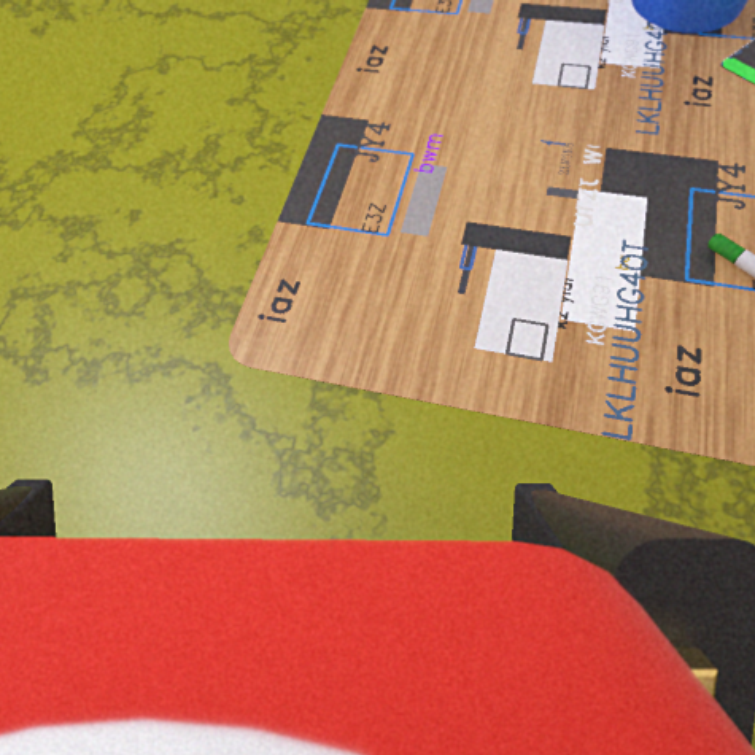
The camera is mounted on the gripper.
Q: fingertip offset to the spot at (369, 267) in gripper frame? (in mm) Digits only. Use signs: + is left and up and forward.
[-25, +38, +215]

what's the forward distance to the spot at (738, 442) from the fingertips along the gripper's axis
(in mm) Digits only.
140

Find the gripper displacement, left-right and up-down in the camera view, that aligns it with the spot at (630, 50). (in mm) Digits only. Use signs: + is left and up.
[-173, +152]

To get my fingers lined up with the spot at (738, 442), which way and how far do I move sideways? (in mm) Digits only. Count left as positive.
-166

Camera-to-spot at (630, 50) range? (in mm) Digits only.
411

